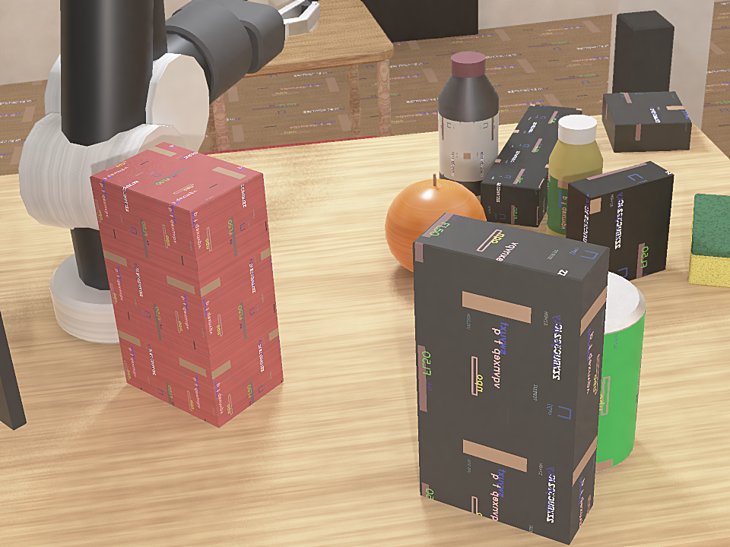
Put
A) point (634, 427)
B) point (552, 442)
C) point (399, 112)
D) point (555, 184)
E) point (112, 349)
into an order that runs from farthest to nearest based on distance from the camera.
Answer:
point (399, 112), point (555, 184), point (112, 349), point (634, 427), point (552, 442)

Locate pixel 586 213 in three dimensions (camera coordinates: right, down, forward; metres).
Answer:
(0.165, -0.045, 0.883)

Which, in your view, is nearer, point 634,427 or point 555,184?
point 634,427

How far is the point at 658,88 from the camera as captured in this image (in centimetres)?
242.4

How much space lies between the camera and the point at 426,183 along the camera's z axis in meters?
0.930

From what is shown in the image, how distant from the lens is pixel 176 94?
87.6 cm

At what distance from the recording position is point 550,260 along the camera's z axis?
24.01 inches

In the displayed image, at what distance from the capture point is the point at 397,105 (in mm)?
3585

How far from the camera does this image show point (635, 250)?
3.010ft

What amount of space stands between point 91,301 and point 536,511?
1.227 ft

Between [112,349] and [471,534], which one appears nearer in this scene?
[471,534]

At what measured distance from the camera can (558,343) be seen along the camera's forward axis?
2.025ft

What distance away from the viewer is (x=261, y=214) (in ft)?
2.504

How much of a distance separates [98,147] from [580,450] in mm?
400

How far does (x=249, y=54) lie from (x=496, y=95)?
0.222 meters

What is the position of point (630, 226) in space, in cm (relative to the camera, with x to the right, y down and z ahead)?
(20.2, -3.6, 90.4)

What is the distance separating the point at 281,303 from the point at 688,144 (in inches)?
17.69
